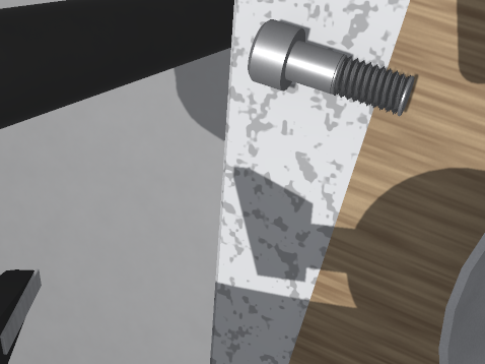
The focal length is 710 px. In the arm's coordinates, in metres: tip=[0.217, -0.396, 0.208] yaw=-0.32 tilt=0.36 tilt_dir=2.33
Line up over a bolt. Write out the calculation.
Bolt: at (323, 69)
Spot straight below the gripper: (373, 143)
Offset right in the picture ≈ -0.017 m
Offset up in the picture ≈ 0.031 m
Picture right, in the arm's axes = (cos(yaw), sin(yaw)) = (cos(-0.32), sin(-0.32)) = (0.949, -0.315)
Picture up, in the arm's axes = (-sin(yaw), cos(yaw)) = (0.315, 0.949)
Move = offset right × picture right + offset up × picture up = -0.017 × (0.949, -0.315) + 0.031 × (0.315, 0.949) = (-0.006, 0.035) m
Target = tip + move = (0.217, -0.396) + (-0.006, 0.035) = (0.211, -0.361) m
Length of the move = √((-0.006)² + 0.035²) = 0.036 m
Lined up already (within 0.02 m)? 0.036 ≥ 0.02, so no
